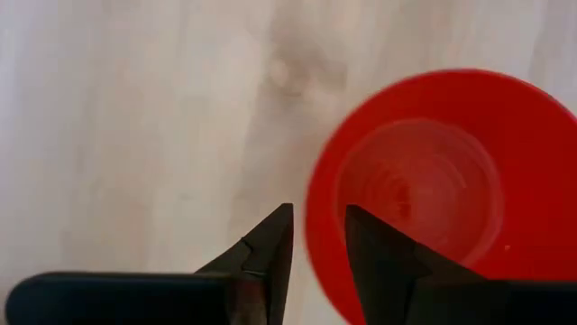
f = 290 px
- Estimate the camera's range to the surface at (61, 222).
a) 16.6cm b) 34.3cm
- a
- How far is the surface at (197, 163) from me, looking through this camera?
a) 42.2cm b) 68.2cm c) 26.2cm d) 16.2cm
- d
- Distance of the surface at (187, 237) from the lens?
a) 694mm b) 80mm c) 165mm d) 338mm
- c
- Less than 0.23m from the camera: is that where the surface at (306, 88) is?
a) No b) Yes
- b
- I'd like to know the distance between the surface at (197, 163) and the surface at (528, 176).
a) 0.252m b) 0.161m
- b
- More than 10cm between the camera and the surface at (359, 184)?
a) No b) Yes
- b
